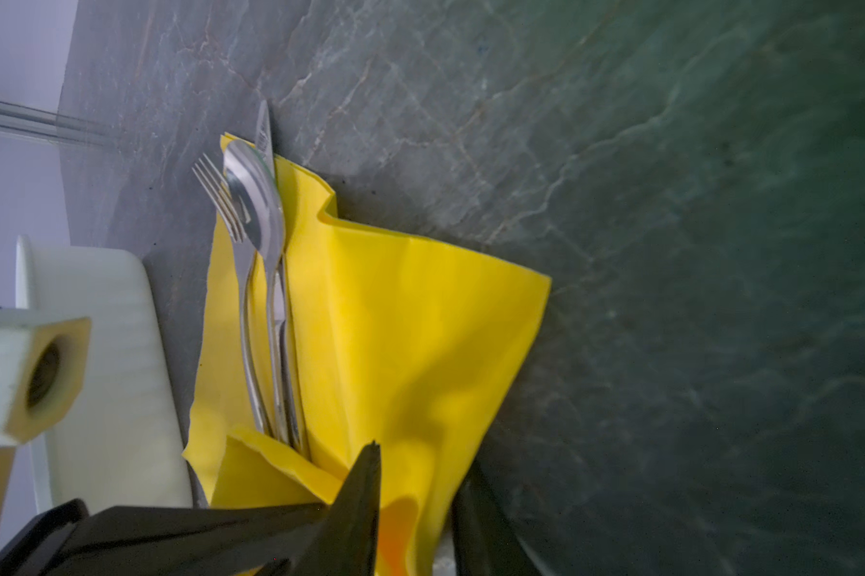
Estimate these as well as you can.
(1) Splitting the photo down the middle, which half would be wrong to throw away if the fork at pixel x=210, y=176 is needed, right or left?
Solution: left
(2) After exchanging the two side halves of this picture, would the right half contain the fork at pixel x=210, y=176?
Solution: yes
